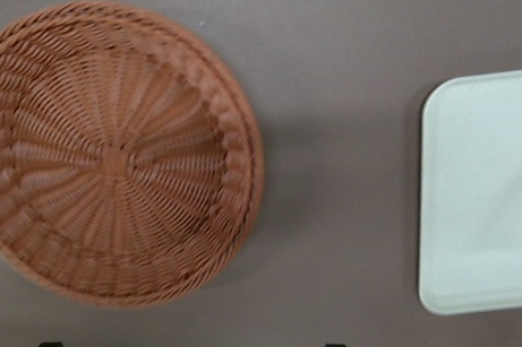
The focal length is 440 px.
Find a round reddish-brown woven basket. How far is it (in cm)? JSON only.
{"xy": [108, 149], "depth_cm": 44.8}
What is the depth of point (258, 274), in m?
0.506
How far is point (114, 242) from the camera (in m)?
0.482
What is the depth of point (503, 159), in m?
0.456
